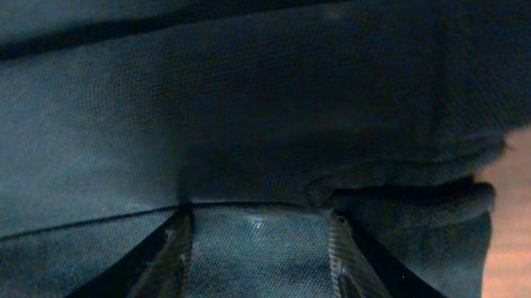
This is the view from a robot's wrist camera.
What lateral offset separates the dark garment at column 301, row 110 from the gripper's fingertips? Report lengths in inches. right by 0.4
Which way in the onboard image, up or down, gets the tool pointing at the dark garment at column 301, row 110? up
